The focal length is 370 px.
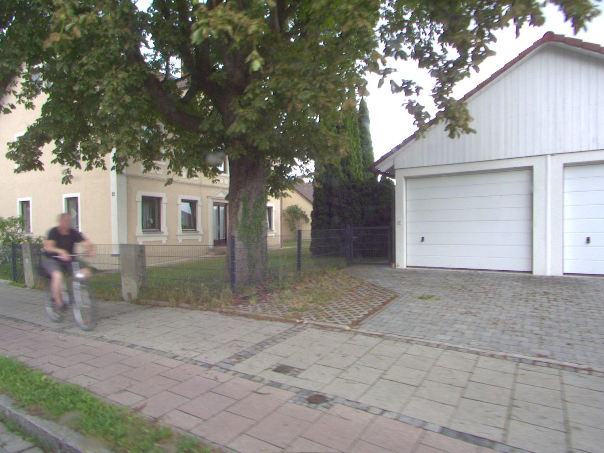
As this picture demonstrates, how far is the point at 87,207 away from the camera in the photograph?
14474 millimetres

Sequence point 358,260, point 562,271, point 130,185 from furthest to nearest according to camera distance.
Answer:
point 130,185
point 358,260
point 562,271

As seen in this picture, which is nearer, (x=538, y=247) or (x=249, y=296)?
(x=249, y=296)

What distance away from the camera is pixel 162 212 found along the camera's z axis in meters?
15.3

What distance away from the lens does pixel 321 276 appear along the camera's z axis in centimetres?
861

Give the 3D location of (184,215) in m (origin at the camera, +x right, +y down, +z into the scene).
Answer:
(-5.42, -0.48, 17.04)

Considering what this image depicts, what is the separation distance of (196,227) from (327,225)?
21.1ft

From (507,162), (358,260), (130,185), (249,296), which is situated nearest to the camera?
(249,296)

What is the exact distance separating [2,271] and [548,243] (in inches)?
575

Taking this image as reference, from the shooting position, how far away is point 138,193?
46.9 feet

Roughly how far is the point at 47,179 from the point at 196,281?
1192 cm

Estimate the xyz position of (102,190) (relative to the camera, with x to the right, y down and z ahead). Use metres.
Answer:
(-7.51, -1.28, 14.01)

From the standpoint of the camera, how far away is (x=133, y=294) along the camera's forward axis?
7367 mm

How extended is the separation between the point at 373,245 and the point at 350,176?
3140mm

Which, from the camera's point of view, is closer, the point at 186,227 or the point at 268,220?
the point at 268,220

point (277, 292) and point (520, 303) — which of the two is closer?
point (520, 303)

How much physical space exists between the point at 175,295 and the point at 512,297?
5952 millimetres

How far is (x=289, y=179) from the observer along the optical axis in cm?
872

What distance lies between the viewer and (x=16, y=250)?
10.6m

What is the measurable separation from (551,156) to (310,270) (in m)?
5.73

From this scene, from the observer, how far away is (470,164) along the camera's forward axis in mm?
8671

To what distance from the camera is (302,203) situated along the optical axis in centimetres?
2949

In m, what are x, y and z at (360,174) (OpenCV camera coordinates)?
(2.45, -2.09, 15.68)
